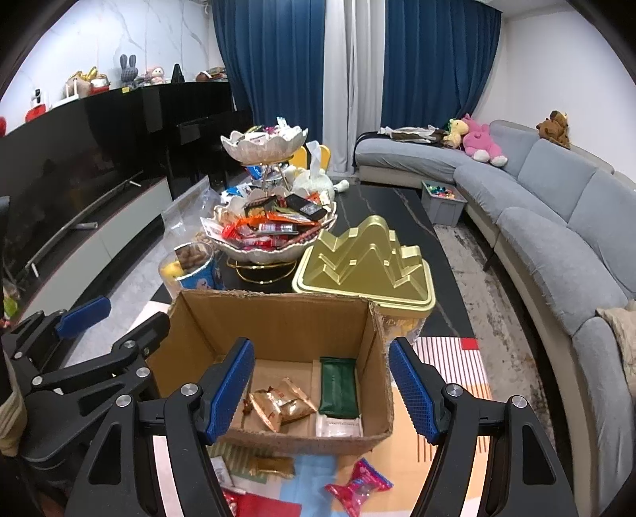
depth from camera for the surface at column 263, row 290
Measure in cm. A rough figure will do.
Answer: 49 cm
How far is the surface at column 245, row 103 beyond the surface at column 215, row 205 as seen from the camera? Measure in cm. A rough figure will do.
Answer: 148 cm
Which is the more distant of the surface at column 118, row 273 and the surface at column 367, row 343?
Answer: the surface at column 118, row 273
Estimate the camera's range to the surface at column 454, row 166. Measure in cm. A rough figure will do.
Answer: 146 cm
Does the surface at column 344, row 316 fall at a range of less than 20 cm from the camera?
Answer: no
